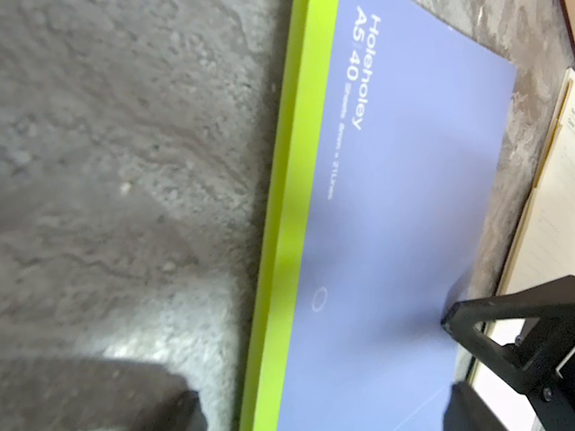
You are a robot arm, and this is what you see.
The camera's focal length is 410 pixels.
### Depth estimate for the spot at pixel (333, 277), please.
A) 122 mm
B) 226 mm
A) 122 mm

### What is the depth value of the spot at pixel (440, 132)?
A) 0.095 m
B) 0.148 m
B) 0.148 m

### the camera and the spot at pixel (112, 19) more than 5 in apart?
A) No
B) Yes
A) No

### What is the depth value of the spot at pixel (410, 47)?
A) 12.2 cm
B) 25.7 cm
A) 12.2 cm

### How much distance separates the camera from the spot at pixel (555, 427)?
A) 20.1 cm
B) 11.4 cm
A) 20.1 cm

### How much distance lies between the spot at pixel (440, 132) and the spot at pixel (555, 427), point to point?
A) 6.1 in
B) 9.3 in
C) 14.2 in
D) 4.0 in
A) 6.1 in

